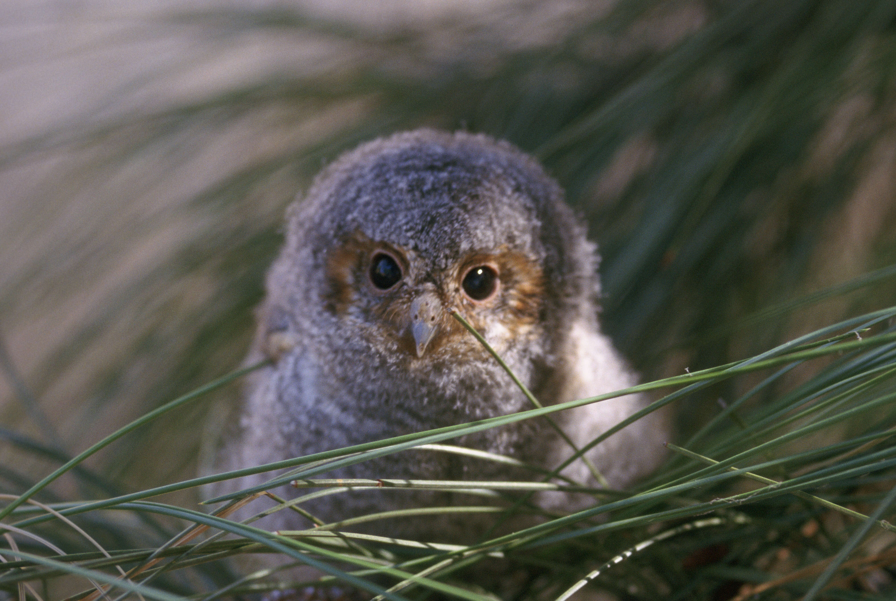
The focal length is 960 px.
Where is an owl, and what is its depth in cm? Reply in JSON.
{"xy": [411, 341], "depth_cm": 15.8}
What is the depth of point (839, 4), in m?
0.21
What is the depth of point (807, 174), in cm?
22.7
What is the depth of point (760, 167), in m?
0.22
